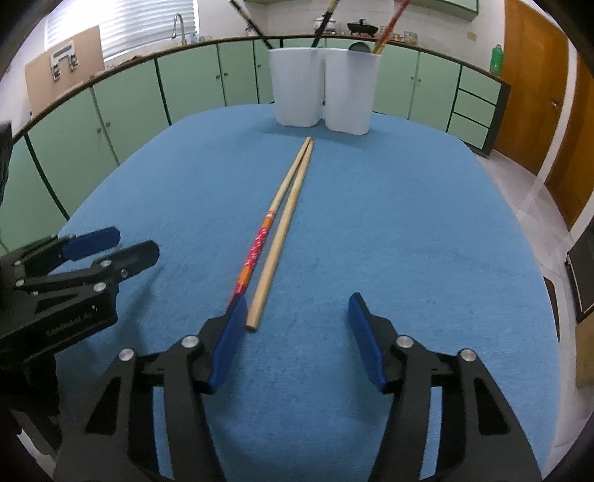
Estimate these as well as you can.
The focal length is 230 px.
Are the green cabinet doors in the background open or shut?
Shut
Estimate how far from the lens pixel (x=355, y=181) is. Use millimetres.
Around 209 millimeters.
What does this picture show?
Two wooden sticks, one with a red patterned section, lie on a blue tabletop in a kitchen, with white containers behind them and black gripper fingers in front.
Of the plain wooden chopstick at pixel (x=282, y=230) and pixel (x=273, y=152), which has the smaller depth?
The plain wooden chopstick at pixel (x=282, y=230).
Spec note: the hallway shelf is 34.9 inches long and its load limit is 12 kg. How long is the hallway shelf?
34.9 inches
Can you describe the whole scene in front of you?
You are looking across a blue table in a kitchen, with two thin wooden sticks lying on it and two white containers holding sticks and utensils at the far end. Black gripper fingers with blue pads reach in from the bottom, and another black gripper is at the left. Pale green cabinets run along the back, with a wooden door to the right.
Tell me the distance from the viewpoint to the red patterned chopstick at pixel (x=256, y=248). Use millimetres.
Around 151 millimeters.
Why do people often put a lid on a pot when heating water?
A lid traps heat and steam, so the water boils faster.
